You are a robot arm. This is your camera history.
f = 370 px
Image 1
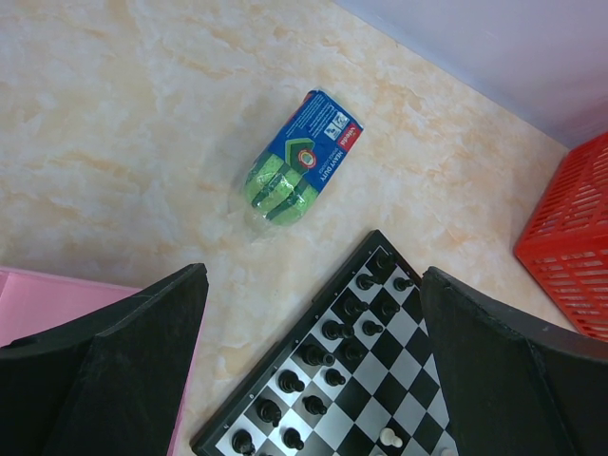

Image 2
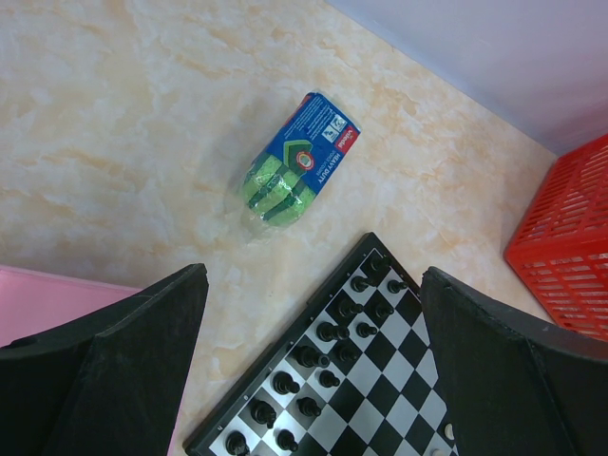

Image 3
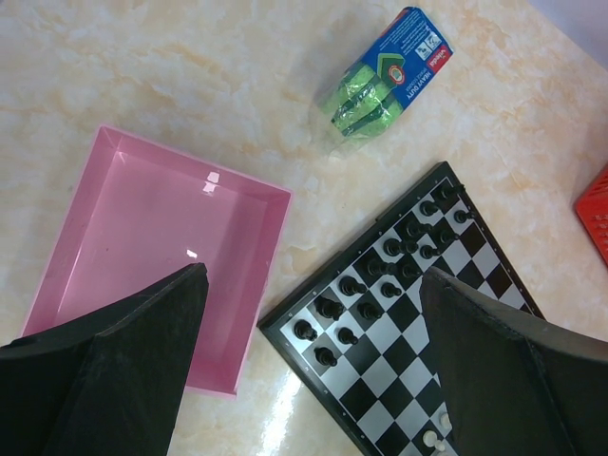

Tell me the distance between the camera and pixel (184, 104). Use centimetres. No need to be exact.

34

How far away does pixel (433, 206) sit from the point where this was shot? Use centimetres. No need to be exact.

41

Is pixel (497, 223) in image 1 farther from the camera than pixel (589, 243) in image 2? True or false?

True.

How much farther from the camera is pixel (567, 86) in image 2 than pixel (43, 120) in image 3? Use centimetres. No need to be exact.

23

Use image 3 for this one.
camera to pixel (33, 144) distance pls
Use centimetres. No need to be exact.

30

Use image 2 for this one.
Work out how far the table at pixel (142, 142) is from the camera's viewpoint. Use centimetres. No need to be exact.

35

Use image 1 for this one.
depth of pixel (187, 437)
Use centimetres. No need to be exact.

31

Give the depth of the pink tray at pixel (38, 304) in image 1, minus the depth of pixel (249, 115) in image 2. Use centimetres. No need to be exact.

-12

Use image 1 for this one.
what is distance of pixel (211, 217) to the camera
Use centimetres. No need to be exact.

36

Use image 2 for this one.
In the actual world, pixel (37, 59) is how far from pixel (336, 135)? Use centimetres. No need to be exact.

28

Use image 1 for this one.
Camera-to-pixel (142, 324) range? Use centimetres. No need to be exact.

10

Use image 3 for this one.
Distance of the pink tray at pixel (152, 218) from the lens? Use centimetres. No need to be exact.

32

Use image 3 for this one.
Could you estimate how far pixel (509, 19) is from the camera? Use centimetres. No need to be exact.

50

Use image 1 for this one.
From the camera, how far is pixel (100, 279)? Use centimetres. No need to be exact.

31

